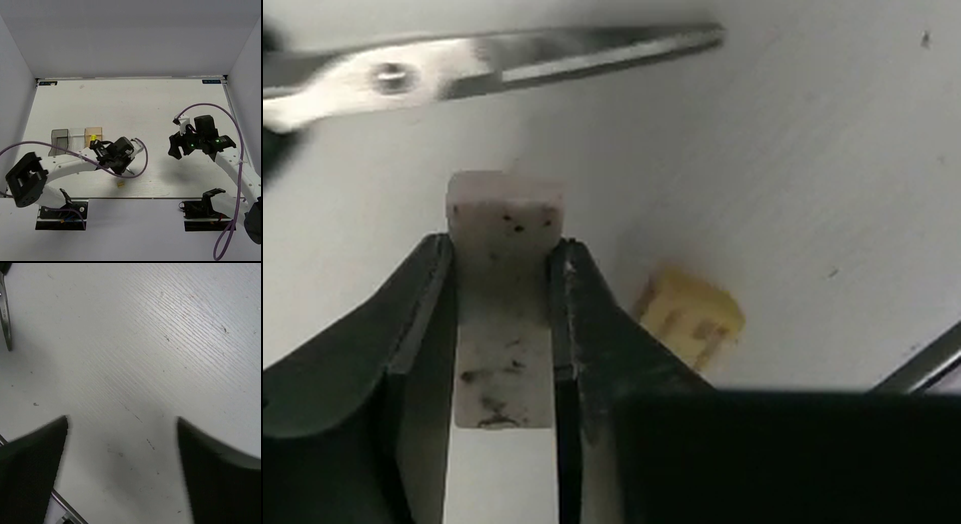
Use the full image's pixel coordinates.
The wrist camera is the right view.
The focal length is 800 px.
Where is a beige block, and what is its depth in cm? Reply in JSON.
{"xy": [690, 318], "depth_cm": 18.8}
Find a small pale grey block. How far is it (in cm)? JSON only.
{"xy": [505, 218], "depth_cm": 13.9}
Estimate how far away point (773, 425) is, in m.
0.034
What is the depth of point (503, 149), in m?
0.184
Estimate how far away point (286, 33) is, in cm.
17.2
